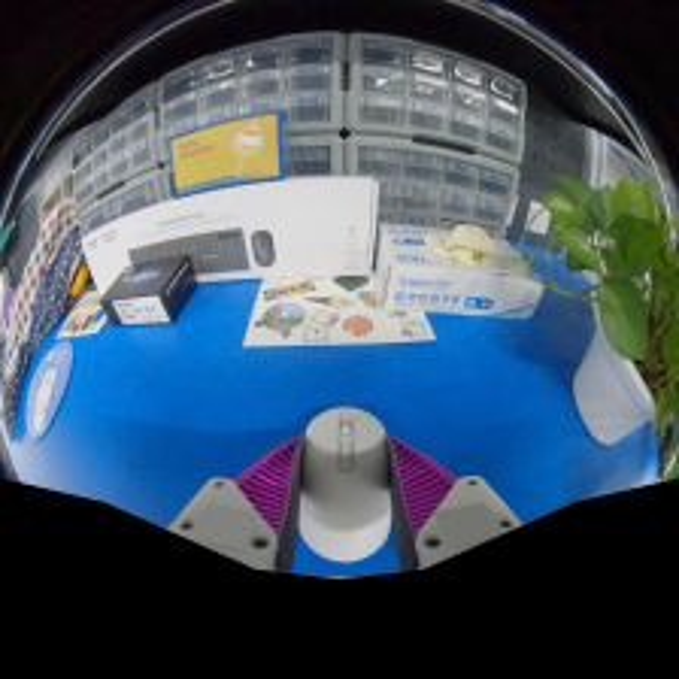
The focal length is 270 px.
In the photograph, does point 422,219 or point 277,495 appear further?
point 422,219

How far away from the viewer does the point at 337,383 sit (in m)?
0.242

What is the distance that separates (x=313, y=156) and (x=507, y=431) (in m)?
0.397

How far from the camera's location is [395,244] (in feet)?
0.972

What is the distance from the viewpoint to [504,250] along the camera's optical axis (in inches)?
12.31

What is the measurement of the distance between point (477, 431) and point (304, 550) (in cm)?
17.2

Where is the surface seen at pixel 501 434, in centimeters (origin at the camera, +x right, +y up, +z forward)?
(14.7, -8.8, 19.7)

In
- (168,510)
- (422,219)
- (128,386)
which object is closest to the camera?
(168,510)

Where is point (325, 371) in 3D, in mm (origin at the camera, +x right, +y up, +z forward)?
(-13, -31, 251)

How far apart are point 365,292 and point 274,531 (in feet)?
0.987

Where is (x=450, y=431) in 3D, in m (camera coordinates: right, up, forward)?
(0.094, -0.080, 0.204)

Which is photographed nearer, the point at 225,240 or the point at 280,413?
the point at 280,413

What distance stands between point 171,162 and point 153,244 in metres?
0.133

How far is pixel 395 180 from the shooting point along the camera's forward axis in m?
0.323

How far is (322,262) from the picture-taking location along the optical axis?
1.134ft

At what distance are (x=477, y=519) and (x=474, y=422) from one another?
16.0 centimetres

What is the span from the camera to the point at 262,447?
0.639ft

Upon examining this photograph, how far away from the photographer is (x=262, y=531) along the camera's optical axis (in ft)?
0.220

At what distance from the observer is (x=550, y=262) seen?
476mm

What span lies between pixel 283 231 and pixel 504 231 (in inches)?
14.38

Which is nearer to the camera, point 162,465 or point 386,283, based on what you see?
point 162,465

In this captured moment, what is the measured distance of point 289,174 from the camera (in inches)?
12.42

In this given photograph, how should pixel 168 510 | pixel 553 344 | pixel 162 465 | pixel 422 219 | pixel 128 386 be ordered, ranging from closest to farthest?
pixel 168 510, pixel 162 465, pixel 128 386, pixel 553 344, pixel 422 219
